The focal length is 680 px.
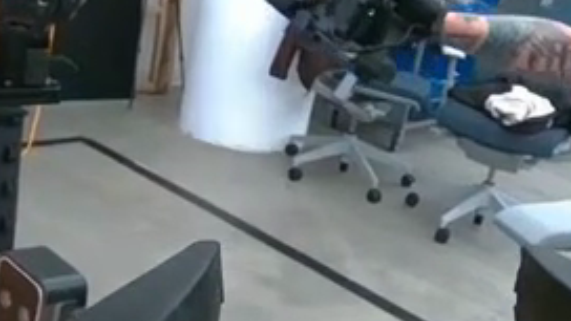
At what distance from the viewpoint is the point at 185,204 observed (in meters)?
2.824

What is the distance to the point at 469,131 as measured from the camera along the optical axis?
9.894ft

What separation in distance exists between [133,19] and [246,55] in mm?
814

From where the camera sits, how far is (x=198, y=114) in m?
3.589

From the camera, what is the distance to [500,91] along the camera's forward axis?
3113 mm

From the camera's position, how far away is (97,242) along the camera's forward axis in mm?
2361

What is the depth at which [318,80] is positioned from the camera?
3362 millimetres

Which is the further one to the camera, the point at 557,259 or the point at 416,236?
the point at 416,236

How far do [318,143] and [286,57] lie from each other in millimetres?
542

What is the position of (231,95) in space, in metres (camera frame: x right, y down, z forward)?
(-0.270, -0.332, 3.483)

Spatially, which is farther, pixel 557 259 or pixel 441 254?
pixel 441 254

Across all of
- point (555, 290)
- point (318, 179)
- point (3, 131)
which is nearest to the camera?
point (555, 290)

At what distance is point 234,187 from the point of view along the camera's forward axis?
10.175 feet

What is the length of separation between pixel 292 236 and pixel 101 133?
4.316ft

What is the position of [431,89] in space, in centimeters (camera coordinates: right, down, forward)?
(74.6, -36.3, 344.4)

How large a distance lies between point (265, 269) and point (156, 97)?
6.822 feet

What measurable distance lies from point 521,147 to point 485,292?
29.03 inches

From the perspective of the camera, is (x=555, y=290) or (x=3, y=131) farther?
(x=3, y=131)

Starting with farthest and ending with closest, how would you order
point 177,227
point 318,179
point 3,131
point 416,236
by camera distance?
1. point 318,179
2. point 416,236
3. point 177,227
4. point 3,131

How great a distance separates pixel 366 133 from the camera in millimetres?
3706

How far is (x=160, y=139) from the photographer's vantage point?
139.13 inches

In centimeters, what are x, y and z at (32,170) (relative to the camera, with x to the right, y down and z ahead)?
(-105.8, 4.4, 287.0)

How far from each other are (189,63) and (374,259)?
1.562 m
